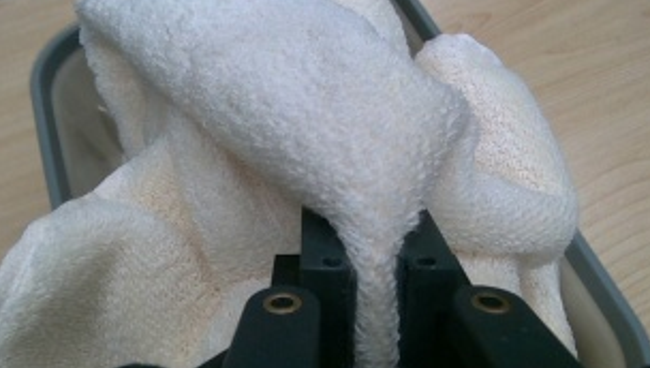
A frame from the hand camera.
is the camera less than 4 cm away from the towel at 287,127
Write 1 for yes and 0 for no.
0
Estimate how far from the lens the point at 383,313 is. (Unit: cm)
Approximately 8.2 cm.
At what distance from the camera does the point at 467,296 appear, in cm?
Depth: 7.3 cm.
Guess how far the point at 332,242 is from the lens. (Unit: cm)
It's about 8.7 cm away.
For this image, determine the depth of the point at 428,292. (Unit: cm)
Roughly 7.8 cm from the viewpoint.
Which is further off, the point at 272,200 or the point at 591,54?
The point at 591,54 sits farther back.
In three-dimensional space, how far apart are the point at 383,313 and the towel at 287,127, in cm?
The distance is about 3.9 cm.
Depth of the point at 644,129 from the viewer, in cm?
It's 31.9 cm away.
